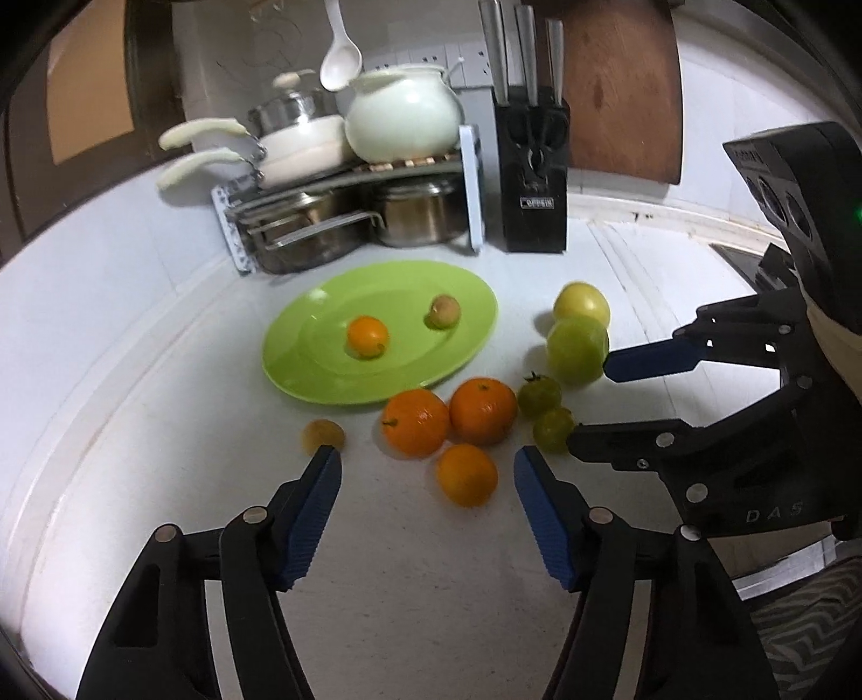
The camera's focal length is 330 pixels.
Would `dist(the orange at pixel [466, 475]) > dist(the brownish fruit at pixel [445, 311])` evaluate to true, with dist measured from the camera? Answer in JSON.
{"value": "no"}
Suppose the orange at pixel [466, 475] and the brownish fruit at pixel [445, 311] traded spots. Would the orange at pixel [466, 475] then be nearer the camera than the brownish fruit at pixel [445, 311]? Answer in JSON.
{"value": "no"}
